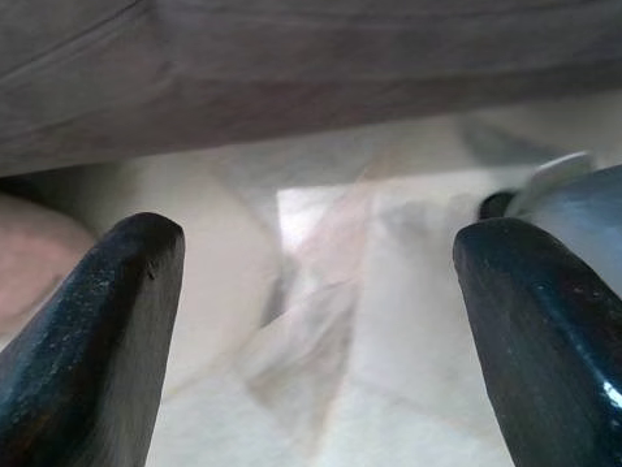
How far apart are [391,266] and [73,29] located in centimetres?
44.6

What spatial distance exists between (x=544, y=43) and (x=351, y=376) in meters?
0.48

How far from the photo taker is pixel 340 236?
2.068 feet

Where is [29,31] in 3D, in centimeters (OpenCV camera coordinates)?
(-14.3, -10.2, 25.3)

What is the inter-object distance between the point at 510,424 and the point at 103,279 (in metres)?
0.07

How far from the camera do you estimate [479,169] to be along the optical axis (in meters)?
0.59

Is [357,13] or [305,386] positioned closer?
[357,13]

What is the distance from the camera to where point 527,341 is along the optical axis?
0.07m

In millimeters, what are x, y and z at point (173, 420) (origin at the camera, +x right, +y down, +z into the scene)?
(-179, 243, 686)

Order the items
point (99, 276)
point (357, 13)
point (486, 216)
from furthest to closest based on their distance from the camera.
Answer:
point (486, 216), point (357, 13), point (99, 276)

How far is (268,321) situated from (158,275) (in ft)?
1.93

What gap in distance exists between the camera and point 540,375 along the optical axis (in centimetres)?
7.1

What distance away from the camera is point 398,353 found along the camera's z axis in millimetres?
626

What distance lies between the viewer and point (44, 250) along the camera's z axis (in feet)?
1.74

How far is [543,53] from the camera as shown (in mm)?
253

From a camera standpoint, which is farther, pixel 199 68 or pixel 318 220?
pixel 318 220

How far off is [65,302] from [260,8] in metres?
0.20

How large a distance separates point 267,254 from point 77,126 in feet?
1.15

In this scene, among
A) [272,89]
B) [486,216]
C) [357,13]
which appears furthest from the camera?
[486,216]

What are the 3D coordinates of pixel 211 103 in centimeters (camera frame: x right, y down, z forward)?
(-5.9, -7.7, 30.5)

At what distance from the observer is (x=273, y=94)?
11.57 inches

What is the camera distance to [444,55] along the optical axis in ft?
0.83
